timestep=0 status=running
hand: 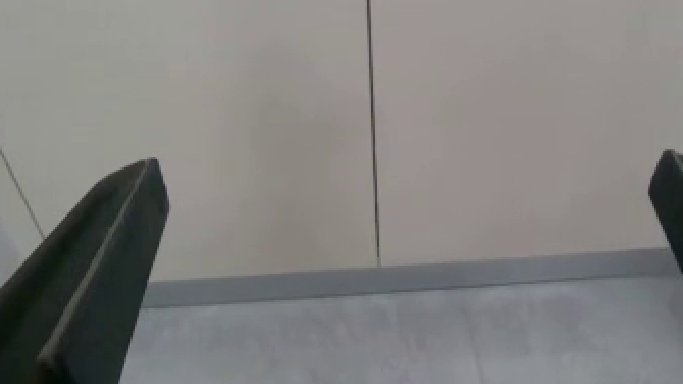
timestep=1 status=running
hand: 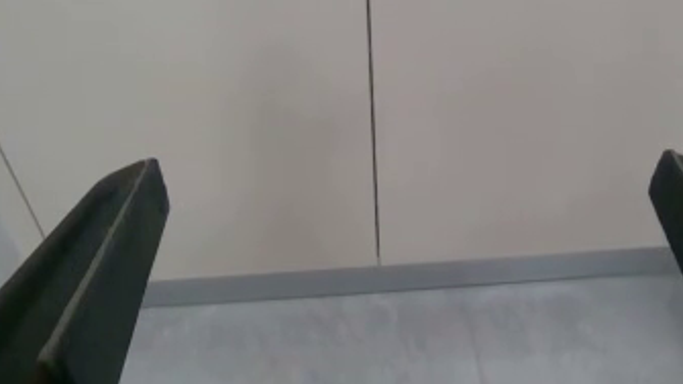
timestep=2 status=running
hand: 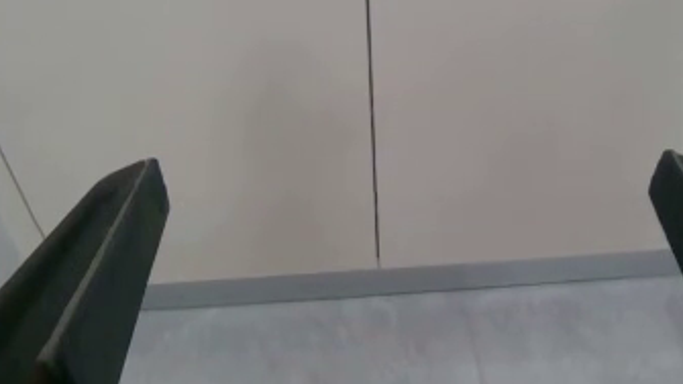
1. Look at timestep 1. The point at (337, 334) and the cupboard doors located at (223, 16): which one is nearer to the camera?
The cupboard doors located at (223, 16) is closer to the camera.
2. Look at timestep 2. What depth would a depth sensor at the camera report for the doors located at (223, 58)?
About 62.2 cm from the camera.
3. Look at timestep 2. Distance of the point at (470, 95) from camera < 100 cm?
yes
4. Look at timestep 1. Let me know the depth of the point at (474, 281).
Roughly 94.4 cm from the viewpoint.
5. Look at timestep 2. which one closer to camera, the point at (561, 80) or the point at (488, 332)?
It looks like the point at (561, 80) is nearer.
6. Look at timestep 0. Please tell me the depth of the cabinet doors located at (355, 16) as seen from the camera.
Approximately 59.8 cm.
